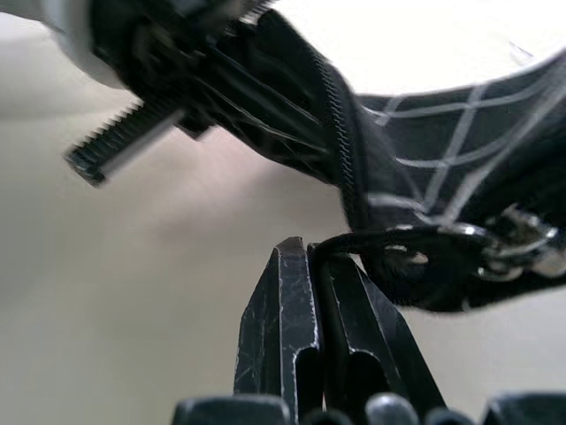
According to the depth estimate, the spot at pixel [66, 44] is eleven centimetres from the camera.
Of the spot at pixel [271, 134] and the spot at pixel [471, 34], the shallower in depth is the spot at pixel [271, 134].
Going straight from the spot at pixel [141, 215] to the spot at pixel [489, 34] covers twenty-five centimetres.
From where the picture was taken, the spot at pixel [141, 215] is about fifteen centimetres away.
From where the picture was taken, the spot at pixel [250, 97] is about eleven centimetres away.
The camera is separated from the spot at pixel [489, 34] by twenty-four centimetres.
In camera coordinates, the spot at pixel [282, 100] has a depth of eleven centimetres.
